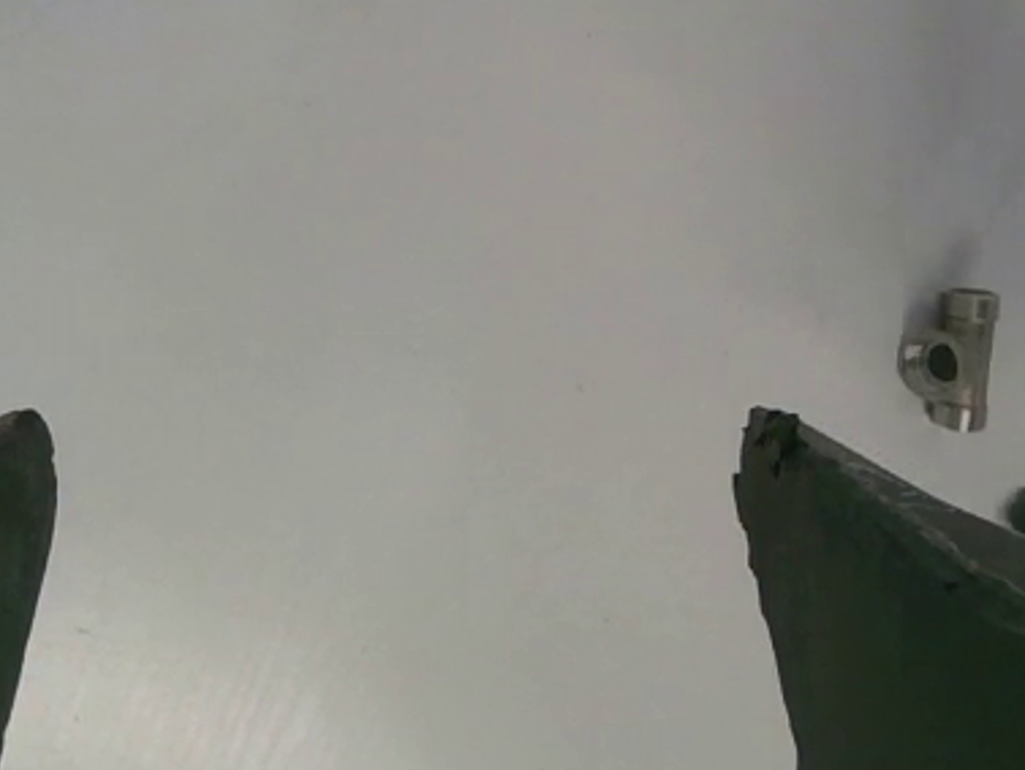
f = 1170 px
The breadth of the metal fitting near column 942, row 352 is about 0.031 meters.
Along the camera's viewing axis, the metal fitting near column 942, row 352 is 0.429 meters out.
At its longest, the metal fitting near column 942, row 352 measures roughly 0.050 meters.
